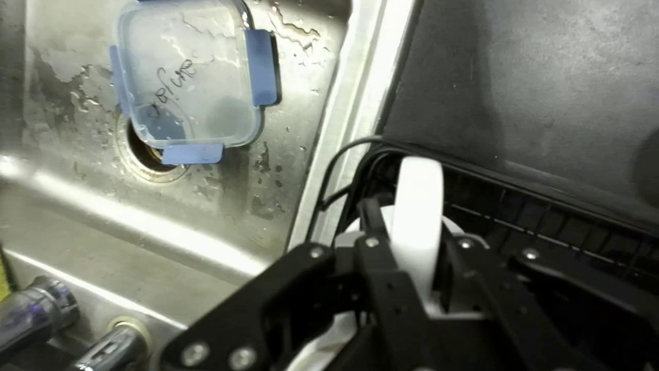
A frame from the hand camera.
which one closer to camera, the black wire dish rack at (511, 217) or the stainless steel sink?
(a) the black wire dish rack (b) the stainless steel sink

a

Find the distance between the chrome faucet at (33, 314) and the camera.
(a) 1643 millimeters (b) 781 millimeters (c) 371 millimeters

c

